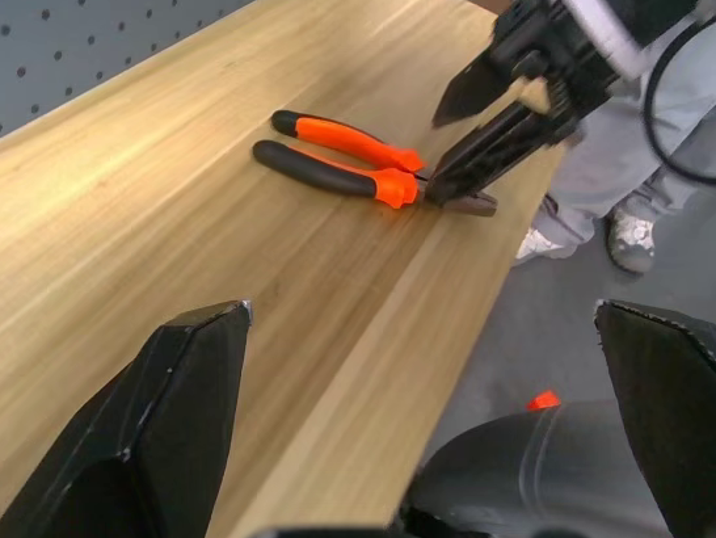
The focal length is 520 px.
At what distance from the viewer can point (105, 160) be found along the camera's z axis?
0.306m

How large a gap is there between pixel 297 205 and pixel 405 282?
8.1 centimetres

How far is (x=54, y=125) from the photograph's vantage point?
12.38 inches

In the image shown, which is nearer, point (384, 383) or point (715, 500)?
point (715, 500)

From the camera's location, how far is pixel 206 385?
0.261 feet

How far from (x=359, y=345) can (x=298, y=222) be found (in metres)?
0.086

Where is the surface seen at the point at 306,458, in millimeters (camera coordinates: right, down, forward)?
(-23, 84, 229)

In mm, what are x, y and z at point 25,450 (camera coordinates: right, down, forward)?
(-133, 73, 211)

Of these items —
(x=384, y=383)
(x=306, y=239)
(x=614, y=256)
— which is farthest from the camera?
(x=614, y=256)

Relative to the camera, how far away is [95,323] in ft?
0.809

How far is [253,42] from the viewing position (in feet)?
1.337

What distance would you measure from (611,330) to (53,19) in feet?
1.068

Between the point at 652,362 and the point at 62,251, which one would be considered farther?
the point at 62,251

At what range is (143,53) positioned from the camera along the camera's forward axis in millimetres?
363

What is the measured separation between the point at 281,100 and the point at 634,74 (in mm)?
235

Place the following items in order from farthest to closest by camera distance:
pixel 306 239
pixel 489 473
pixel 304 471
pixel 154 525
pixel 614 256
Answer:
pixel 614 256, pixel 489 473, pixel 306 239, pixel 304 471, pixel 154 525

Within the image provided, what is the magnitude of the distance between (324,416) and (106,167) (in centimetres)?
19.2

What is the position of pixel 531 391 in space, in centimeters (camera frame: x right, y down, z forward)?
(32.8, 23.2, 95.8)

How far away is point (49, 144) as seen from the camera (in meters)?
0.305

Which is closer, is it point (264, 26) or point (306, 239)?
point (306, 239)

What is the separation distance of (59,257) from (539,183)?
0.303 metres

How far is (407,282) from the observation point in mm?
295

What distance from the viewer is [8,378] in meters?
0.226
